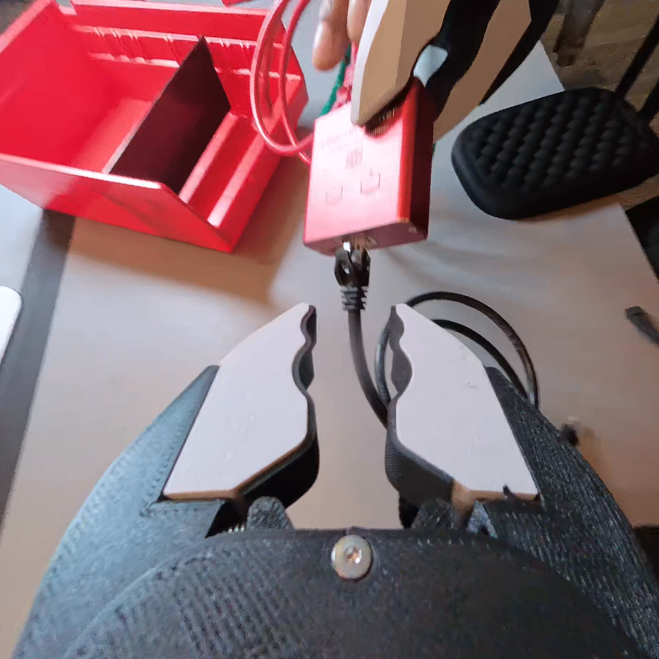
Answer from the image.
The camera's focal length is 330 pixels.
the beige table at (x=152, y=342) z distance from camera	325 mm.
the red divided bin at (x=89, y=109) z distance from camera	441 mm.
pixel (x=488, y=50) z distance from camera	147 mm.
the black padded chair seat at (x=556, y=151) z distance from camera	298 mm.
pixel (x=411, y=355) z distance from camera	96 mm.
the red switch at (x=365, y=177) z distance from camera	139 mm.
